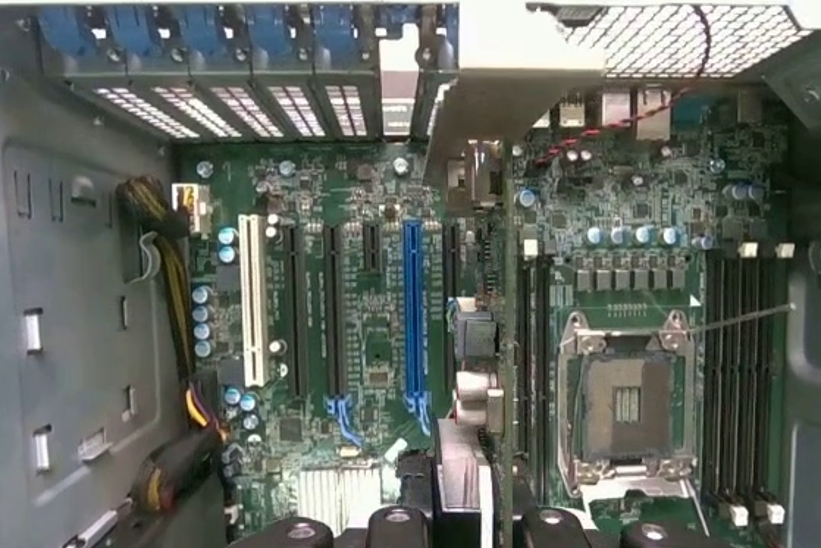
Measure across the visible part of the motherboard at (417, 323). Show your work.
True size ≈ 31.5 cm
Endpoints: (194, 323), (777, 323)
Apparent size = 777 − 194 = 583 px
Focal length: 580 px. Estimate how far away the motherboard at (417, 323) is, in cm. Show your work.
Depth = focal length × true size / apparent size = 580 × 31.5 / 583 = 31.3 cm
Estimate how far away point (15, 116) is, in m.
0.174
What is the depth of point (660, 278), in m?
0.307
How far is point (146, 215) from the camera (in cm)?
23.1
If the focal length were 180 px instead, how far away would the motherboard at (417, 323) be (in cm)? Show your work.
Depth = focal length × true size / apparent size = 180 × 31.5 / 583 = 9.7 cm
